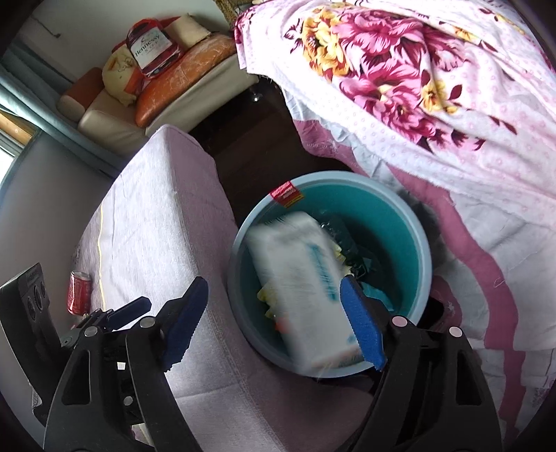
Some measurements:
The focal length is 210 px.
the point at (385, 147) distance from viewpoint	20.3 cm.
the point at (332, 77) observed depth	20.7 cm.
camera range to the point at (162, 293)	22.8 cm.
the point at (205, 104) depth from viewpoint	91.9 cm.
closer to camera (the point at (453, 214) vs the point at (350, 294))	The point at (350, 294).
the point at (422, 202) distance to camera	23.5 cm.
